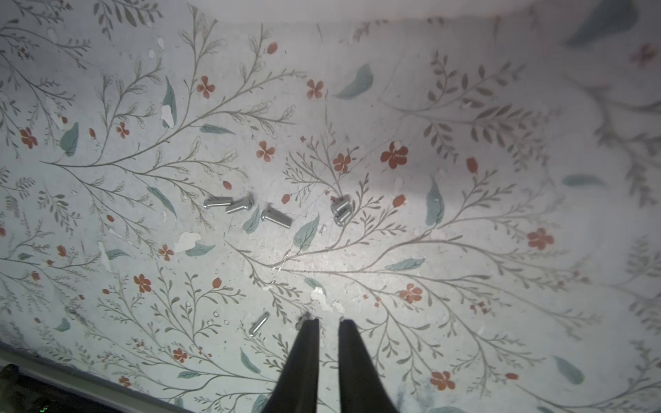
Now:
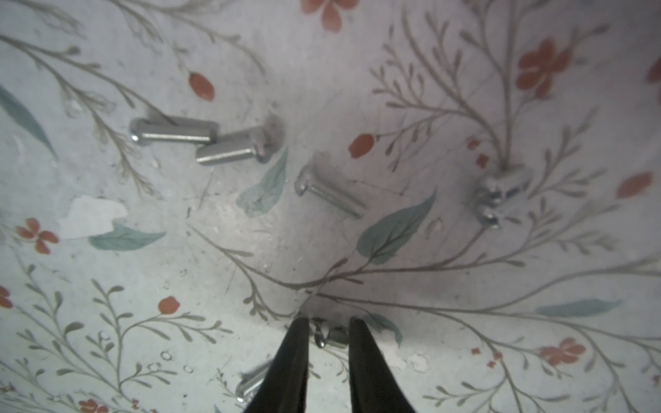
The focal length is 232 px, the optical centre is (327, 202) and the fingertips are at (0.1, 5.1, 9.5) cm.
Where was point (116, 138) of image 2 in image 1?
[198, 207]
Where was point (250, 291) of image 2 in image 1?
[252, 271]
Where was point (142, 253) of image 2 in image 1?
[206, 256]
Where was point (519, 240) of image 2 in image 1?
[361, 231]
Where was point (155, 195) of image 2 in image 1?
[211, 228]
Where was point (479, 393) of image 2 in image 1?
[378, 327]
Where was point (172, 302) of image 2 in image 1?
[218, 281]
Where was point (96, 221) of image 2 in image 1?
[188, 243]
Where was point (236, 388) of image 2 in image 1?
[250, 333]
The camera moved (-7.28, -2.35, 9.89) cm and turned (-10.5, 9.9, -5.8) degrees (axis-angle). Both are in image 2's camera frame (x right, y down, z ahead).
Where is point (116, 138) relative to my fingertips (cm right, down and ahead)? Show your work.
In image 1: (198, 207)
Lens distortion: small
Without the rotation = (198, 207) rotated by (10.5, -9.9, 5.8) degrees = (138, 145)
Parallax in x = 138 − 116 = 22 px
Pixels from centre = 138 − 327 = -189 px
Depth = (focal length × move right − pixels from centre × move ahead) / parallax = (232 × (-7.28) − (-189) × 9.89) / 22 = (-1688.96 − (-1869.21)) / 22 = 180.25 / 22 = 8.2 cm
Right of the camera ≈ -7.5 cm
Down from the camera ≈ -2.1 cm
Offset = (right, down, depth) − fingertips = (-7.5, -2.1, 8.2) − (0.1, 5.1, 9.5) = (-7.6, -7.2, -1.3) cm
Between the fingers? no
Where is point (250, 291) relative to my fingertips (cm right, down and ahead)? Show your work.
In image 1: (252, 271)
Lens distortion: small
Without the rotation = (252, 271) rotated by (10.5, -9.9, 5.8) degrees = (203, 220)
Parallax in y = 220 − 291 = -71 px
Pixels from centre = 220 − 202 = 18 px
Depth = (focal length × move down − pixels from centre × move ahead) / parallax = (232 × (-2.35) − 18 × 9.89) / (-71) = (-545.2 − 178.02) / (-71) = -723.22 / (-71) = 10.2 cm
Right of the camera ≈ -3.4 cm
Down from the camera ≈ 3.7 cm
Offset = (right, down, depth) − fingertips = (-3.4, 3.7, 10.2) − (0.1, 5.1, 9.5) = (-3.5, -1.4, 0.7) cm
Between the fingers? maybe
